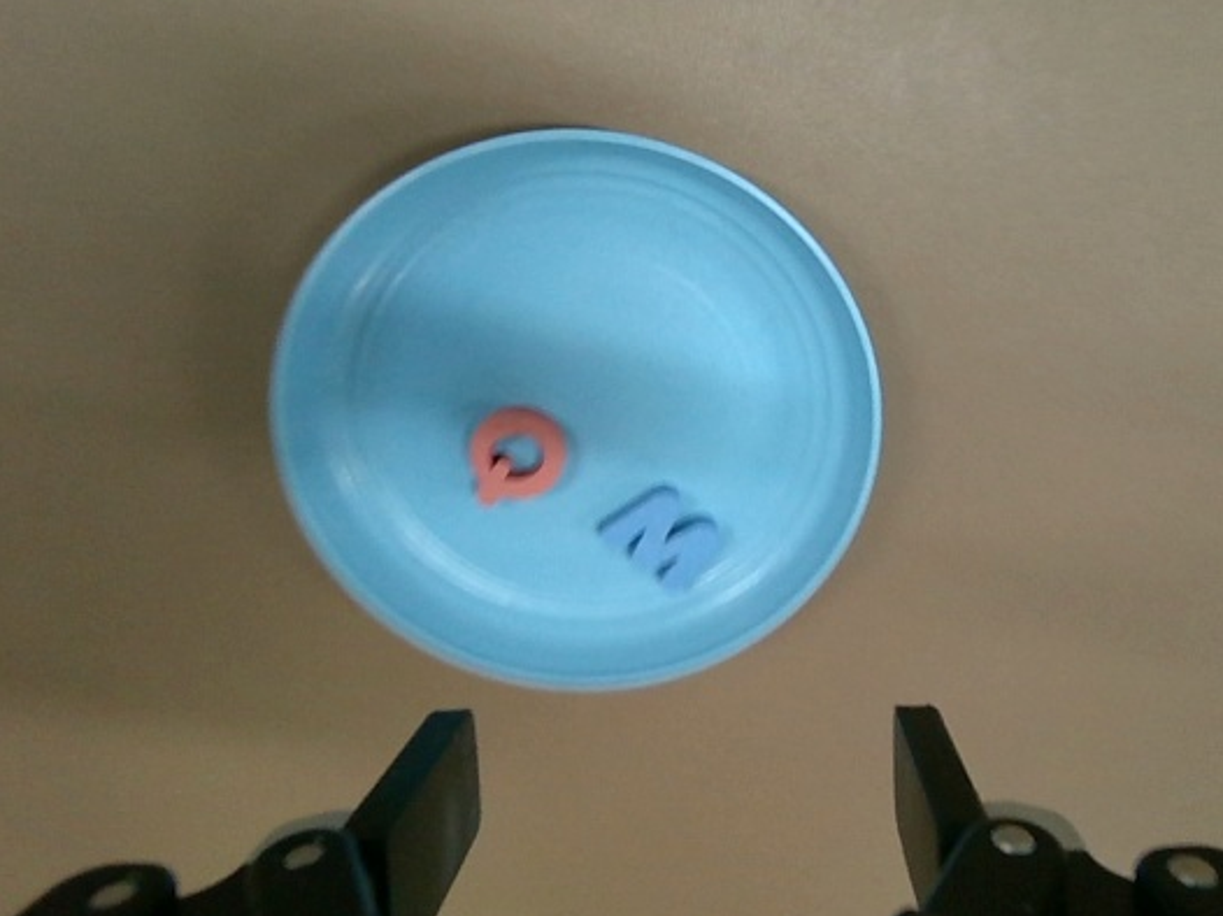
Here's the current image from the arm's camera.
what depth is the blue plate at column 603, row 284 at 0.300 m
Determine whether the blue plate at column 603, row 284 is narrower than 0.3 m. yes
